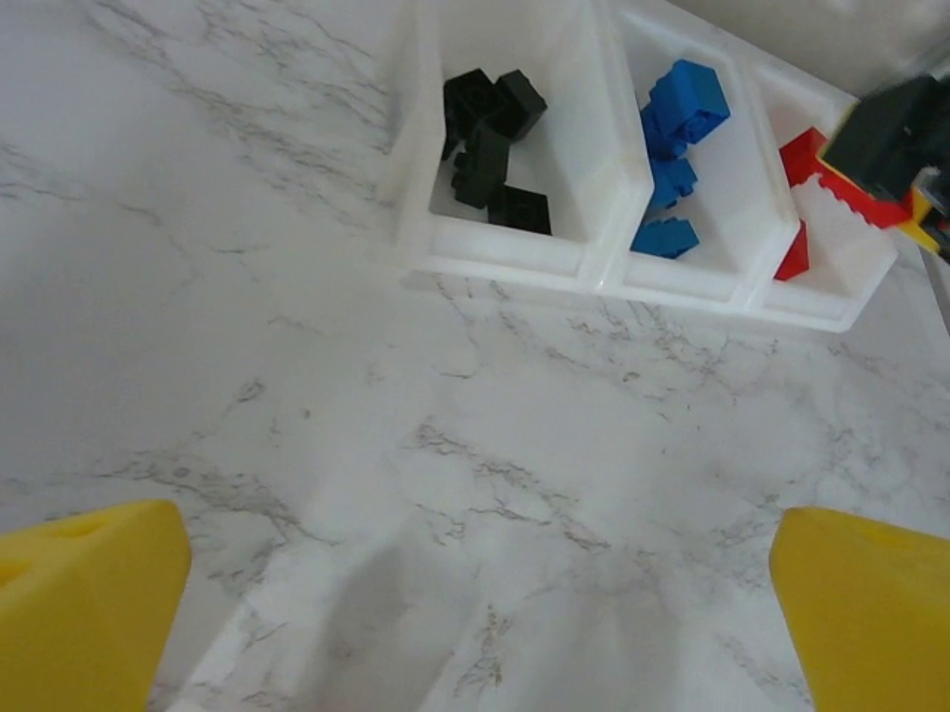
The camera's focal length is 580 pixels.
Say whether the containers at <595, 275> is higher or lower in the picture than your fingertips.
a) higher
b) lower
a
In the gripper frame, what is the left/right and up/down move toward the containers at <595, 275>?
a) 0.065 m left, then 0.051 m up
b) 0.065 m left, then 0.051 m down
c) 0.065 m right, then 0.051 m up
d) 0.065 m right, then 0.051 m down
d
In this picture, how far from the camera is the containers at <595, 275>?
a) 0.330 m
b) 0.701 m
a
